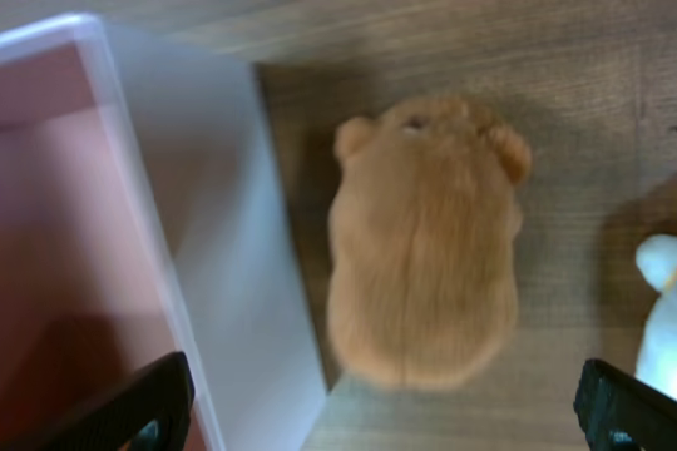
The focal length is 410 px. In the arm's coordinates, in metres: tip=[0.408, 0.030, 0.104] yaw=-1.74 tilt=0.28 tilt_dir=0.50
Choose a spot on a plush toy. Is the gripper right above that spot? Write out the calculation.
Plush toy: at (435, 160)
Spot straight below the gripper: (409, 315)
Error right in the picture: about 0.006 m
Error up in the picture: about 0.047 m
Picture right, in the arm's axes = (cos(yaw), sin(yaw)) = (cos(-1.74), sin(-1.74)) = (-0.168, -0.986)
Picture up, in the arm's axes = (-sin(yaw), cos(yaw)) = (0.986, -0.168)
Move = error right * picture right + error up * picture up = 0.006 * (-0.168, -0.986) + 0.047 * (0.986, -0.168) = (0.045, -0.014) m
New position = tip + move = (0.408, 0.030) + (0.045, -0.014) = (0.453, 0.016) m
Length of the move = sqrt(0.045^2 + (-0.014)^2) = 0.047 m
Lined up (within 0.02 m)? 0.047 >= 0.02, so no
